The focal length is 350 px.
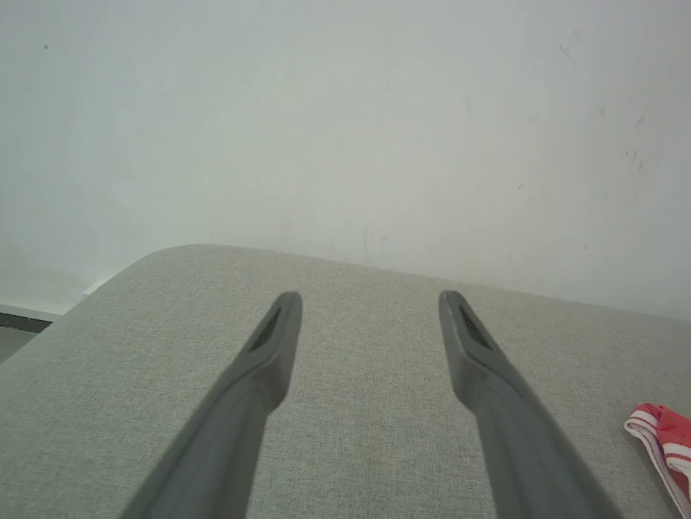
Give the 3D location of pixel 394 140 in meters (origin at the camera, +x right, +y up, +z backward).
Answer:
(0.077, 0.188, -0.548)

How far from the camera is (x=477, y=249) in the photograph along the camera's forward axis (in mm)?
619

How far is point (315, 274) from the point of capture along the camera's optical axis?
46.0cm

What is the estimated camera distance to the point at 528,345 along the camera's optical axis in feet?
1.153

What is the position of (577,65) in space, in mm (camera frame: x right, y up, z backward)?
(332, 278, -462)

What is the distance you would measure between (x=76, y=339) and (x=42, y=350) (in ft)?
0.080

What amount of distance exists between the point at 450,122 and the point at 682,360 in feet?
1.396

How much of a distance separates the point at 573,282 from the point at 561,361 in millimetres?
368

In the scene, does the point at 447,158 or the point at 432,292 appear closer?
the point at 432,292

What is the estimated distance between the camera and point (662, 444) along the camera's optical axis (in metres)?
0.234

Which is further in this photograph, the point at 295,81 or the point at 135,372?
the point at 295,81

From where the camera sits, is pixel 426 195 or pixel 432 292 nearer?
pixel 432 292

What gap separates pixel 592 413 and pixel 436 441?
0.471 ft

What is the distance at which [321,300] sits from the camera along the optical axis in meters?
0.403

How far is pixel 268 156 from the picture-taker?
1.930 ft

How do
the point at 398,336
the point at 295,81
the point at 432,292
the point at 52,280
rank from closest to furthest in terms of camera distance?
the point at 398,336, the point at 432,292, the point at 295,81, the point at 52,280

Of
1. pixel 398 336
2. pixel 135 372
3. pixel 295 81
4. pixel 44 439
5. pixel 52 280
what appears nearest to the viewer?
pixel 44 439

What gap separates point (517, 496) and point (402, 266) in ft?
1.983

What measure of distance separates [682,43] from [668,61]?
2.8 cm

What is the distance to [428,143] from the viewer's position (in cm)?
54.3

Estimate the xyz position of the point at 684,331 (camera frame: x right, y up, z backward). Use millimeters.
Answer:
(444, -96, -413)

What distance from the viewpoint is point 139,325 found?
1.146 feet

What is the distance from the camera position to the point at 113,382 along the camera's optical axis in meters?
0.287
